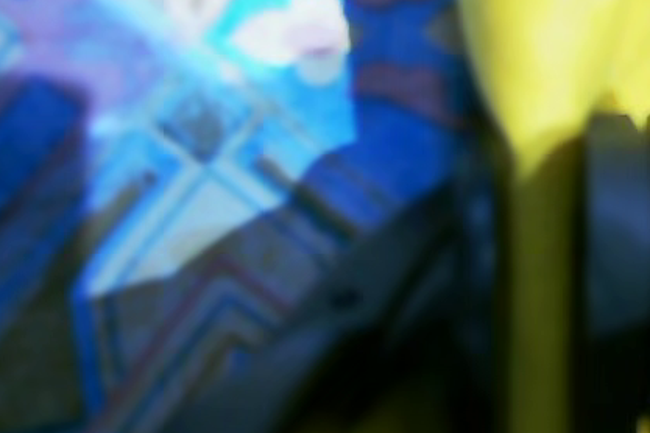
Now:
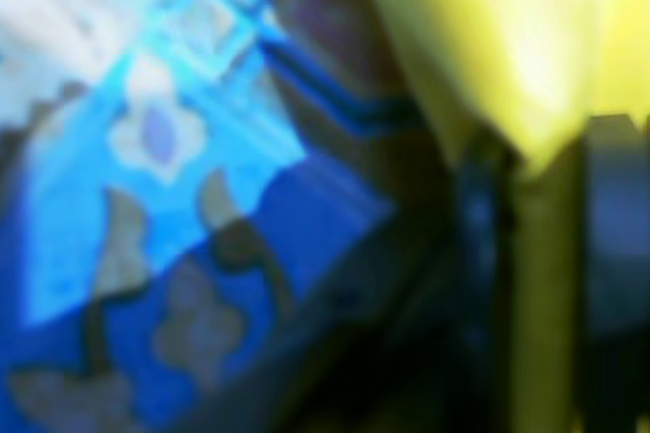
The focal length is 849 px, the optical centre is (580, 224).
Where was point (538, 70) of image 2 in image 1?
moved
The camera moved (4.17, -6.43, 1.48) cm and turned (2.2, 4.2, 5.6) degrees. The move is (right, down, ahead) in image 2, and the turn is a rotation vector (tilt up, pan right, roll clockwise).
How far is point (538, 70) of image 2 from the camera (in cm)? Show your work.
Same point in image 1: it moved, so can't triangulate
Estimated depth ≈ 10.7 cm
